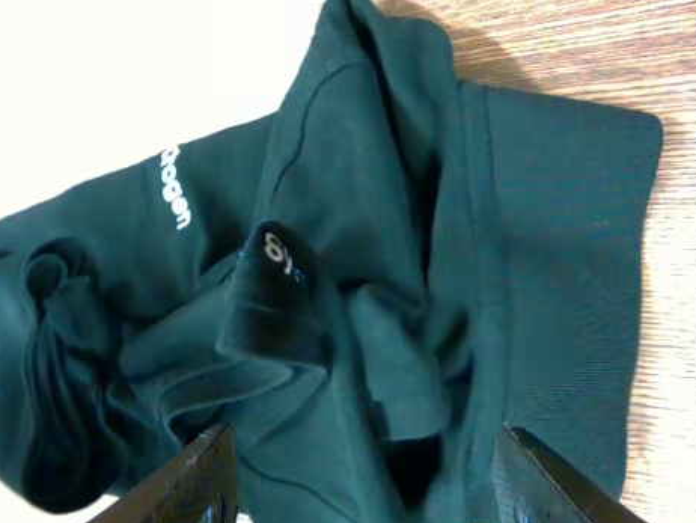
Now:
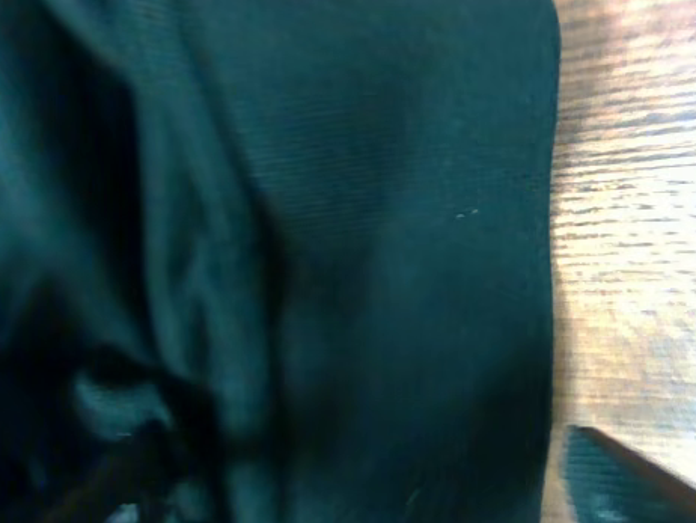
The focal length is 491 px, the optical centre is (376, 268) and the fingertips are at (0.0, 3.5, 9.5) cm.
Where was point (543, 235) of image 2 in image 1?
[639, 241]
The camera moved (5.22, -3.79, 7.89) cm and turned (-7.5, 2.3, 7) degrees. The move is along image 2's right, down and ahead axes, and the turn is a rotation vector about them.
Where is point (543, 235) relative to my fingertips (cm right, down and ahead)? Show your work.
Same point in image 1: (639, 241)
Lens distortion: small
With the camera's turn undone = (639, 241) rotated by (7.5, -2.3, -7) degrees = (610, 146)
Shift in y = 146 − 235 = -89 px
Pixels from centre = 146 − 268 = -122 px
Depth = (focal length × move down − pixels from centre × move ahead) ÷ shift = (491 × (-3.79) − (-122) × 7.89) ÷ (-89) = (-1860.89 − (-962.58)) ÷ (-89) = -898.31 ÷ (-89) = 10.1 cm
Right of the camera = (x − centre x) × depth ÷ focal length = (543 − 376) × 10.1 ÷ 491 = 3.4 cm
Down from the camera = (y − centre y) × depth ÷ focal length = (235 − 268) × 10.1 ÷ 491 = -0.7 cm
Offset = (right, down, depth) − fingertips = (3.4, -0.7, 10.1) − (0.0, 3.5, 9.5) = (3.4, -4.2, 0.6) cm
Between the fingers? no
